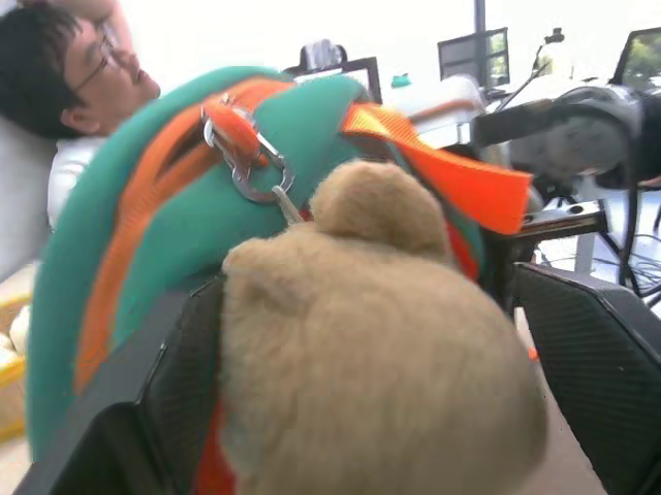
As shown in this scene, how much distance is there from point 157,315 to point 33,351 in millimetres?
52

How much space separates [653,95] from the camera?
0.258 m

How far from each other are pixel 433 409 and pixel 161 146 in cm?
8.9

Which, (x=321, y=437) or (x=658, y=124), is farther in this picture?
(x=658, y=124)

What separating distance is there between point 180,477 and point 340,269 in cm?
4.4

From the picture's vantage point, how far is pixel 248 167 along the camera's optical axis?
0.104 meters

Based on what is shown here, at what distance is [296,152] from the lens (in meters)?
0.112

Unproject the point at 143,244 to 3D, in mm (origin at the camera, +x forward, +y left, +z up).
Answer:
(96, 44, 1)

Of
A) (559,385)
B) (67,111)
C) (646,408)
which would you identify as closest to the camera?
(646,408)

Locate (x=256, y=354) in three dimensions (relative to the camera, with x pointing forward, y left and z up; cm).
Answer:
(7.6, 1.4, -2.0)

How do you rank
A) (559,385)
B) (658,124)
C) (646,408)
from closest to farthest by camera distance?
(646,408), (559,385), (658,124)

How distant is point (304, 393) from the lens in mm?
71

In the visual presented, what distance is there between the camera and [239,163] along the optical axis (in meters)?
0.103

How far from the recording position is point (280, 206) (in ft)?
0.337

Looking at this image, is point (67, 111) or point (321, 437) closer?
point (321, 437)

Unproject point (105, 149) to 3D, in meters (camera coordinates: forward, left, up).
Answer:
(0.108, 0.060, 0.027)

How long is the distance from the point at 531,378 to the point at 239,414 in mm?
57

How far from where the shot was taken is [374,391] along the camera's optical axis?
0.067 meters

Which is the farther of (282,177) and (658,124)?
(658,124)

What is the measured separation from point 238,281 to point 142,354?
0.025m

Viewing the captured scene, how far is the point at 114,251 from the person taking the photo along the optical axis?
3.89 inches

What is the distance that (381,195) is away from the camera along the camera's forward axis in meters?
0.089

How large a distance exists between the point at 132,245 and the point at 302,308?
0.049m
